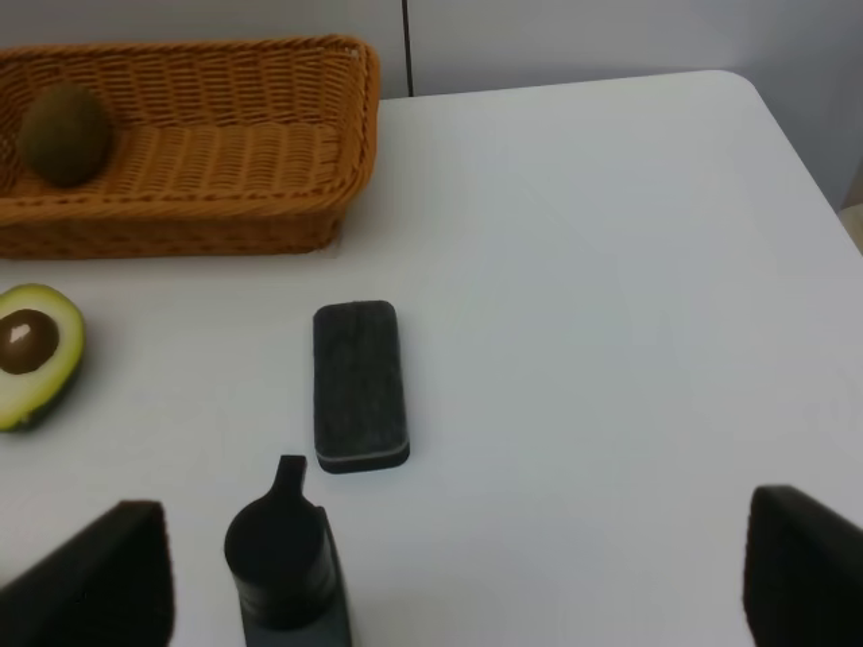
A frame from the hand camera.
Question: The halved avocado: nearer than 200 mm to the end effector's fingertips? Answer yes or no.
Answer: no

